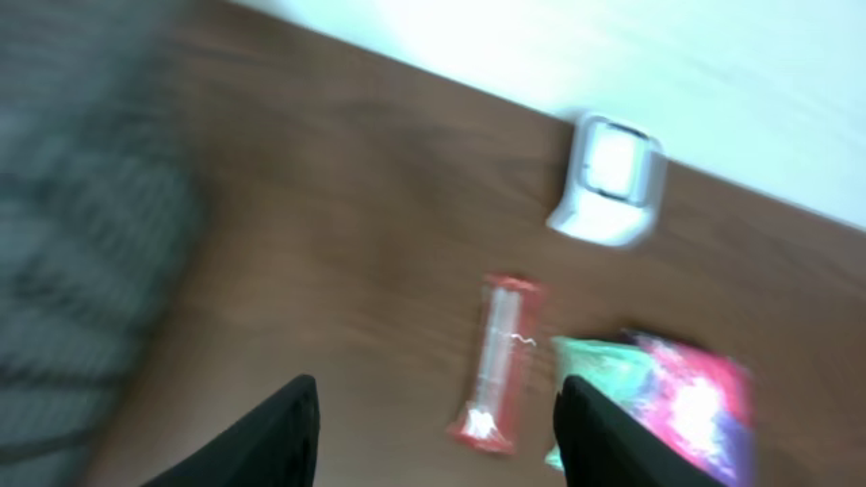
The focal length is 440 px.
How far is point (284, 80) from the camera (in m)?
0.49
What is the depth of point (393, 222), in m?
0.47
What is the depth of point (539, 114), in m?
0.58
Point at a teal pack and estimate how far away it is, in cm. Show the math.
Location: (614, 365)
Opposite edges: (558, 367), (646, 378)
Span in the image = √((646 − 558)² + (378 − 367)²) = 89 px
Physical span ≈ 8.3 cm
Distance from the camera = focal length × physical span ÷ span in the image = 440 × 8.3 ÷ 89 = 41.0 cm
